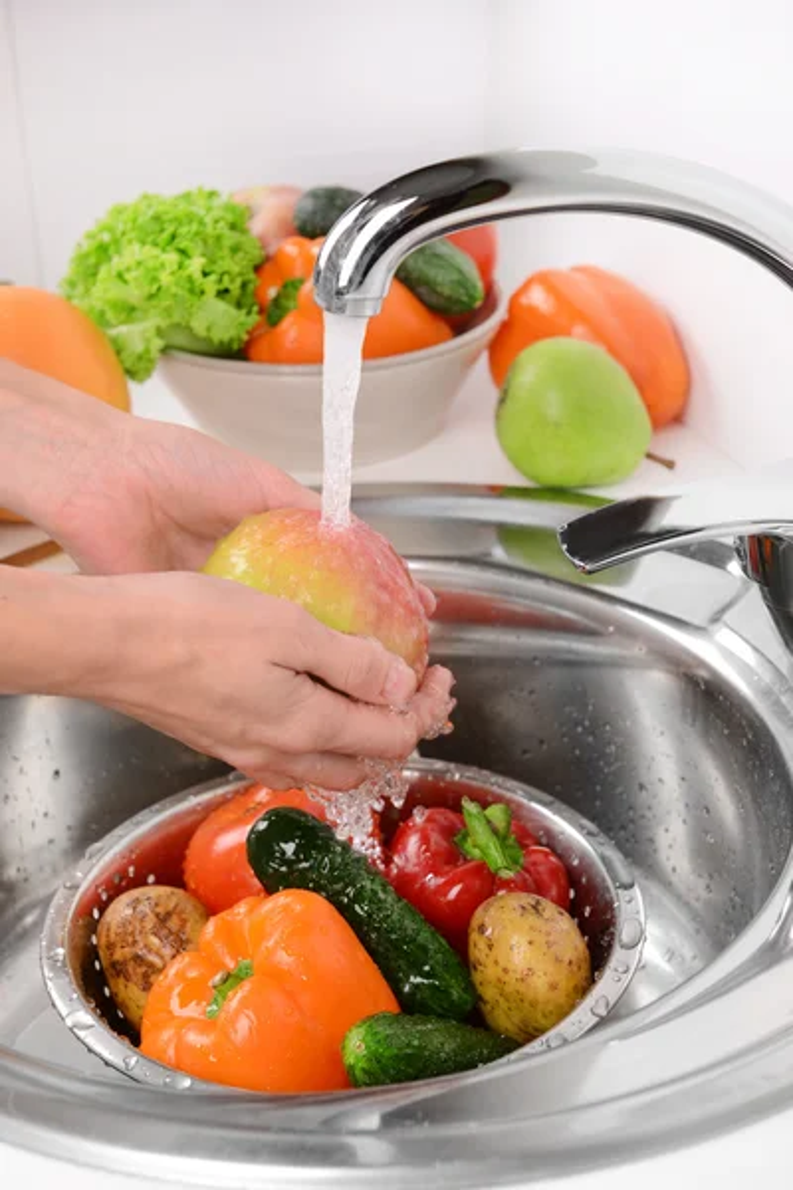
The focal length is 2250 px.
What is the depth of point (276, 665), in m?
0.841
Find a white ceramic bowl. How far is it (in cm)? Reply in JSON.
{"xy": [294, 399], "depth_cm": 116.1}
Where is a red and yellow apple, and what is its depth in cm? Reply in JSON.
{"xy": [330, 576], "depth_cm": 89.2}
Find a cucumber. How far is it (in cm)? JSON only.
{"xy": [363, 909], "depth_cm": 91.7}
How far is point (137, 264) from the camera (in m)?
1.173
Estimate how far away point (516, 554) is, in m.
1.085
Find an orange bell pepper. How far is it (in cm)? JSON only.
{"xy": [266, 998], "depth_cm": 85.2}
